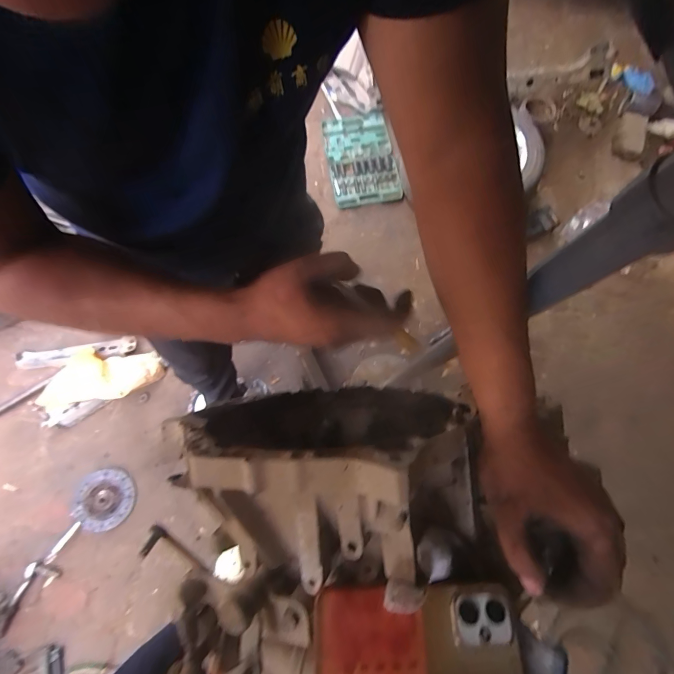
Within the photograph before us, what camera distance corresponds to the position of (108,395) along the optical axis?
1.25 m

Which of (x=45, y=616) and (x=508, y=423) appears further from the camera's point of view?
(x=45, y=616)

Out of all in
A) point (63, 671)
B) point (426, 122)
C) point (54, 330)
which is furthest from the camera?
point (54, 330)

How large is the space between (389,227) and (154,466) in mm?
1381

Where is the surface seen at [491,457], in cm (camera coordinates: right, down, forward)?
(13.0, 10.1, 28.7)

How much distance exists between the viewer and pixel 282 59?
23.4 cm

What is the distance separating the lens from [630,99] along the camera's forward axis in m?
1.57

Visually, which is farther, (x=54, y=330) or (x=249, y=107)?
(x=54, y=330)

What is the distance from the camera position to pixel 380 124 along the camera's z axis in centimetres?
164.9

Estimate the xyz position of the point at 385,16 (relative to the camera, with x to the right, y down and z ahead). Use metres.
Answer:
(0.032, -0.213, 0.227)

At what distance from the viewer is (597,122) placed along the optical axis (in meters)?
1.64

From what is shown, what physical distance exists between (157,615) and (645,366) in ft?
6.39

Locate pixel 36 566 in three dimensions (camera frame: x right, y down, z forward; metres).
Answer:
(-1.006, 0.770, 1.146)

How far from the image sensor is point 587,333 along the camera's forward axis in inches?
57.28

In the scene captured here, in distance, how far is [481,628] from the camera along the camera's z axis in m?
0.26

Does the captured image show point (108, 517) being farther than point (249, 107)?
Yes

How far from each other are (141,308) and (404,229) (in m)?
1.39

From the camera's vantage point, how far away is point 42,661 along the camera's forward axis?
1.03 metres

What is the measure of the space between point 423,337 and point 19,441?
1632 millimetres

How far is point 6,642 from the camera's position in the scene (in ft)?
3.46

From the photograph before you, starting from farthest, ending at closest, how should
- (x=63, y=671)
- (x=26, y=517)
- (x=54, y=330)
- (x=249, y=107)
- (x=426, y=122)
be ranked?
1. (x=54, y=330)
2. (x=26, y=517)
3. (x=63, y=671)
4. (x=426, y=122)
5. (x=249, y=107)

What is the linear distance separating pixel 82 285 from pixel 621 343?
5.729ft

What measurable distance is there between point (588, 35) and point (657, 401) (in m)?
1.89
